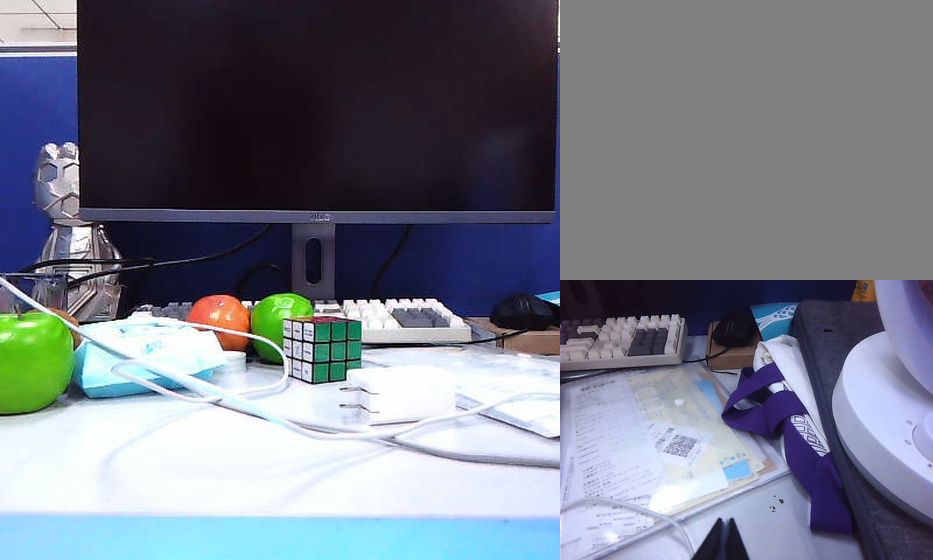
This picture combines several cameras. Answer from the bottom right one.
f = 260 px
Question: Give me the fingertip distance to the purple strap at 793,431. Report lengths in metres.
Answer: Approximately 0.178 meters.

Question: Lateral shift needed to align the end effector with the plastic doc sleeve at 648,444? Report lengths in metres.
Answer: 0.107 meters to the left.

